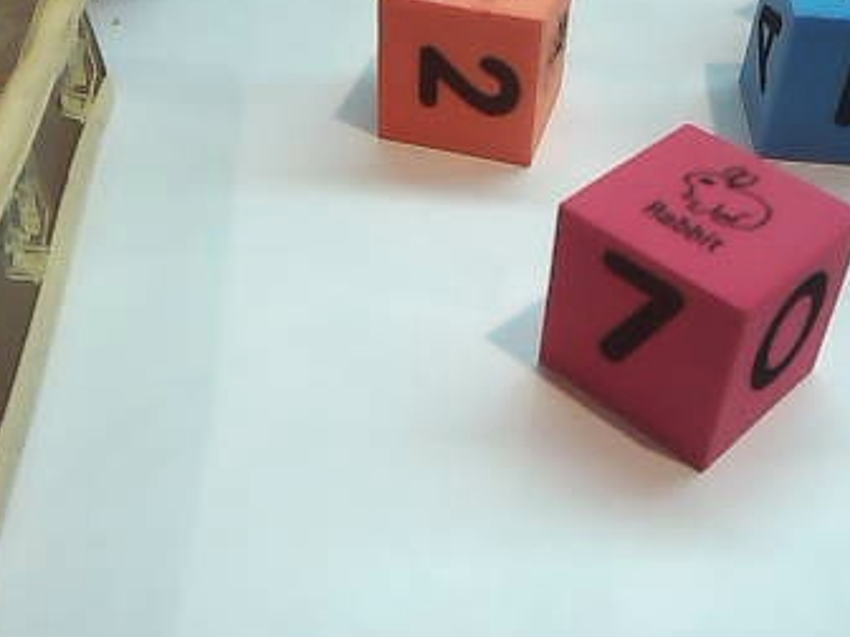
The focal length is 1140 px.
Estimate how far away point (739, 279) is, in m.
0.241
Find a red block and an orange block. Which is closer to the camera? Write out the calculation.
Red block: pixel (699, 264), depth ≈ 24.4 cm
Orange block: pixel (476, 1), depth ≈ 33.0 cm
Depths: 24.4 < 33.0
Closer to the camera: red block
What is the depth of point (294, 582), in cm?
23.7
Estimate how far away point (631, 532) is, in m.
0.251
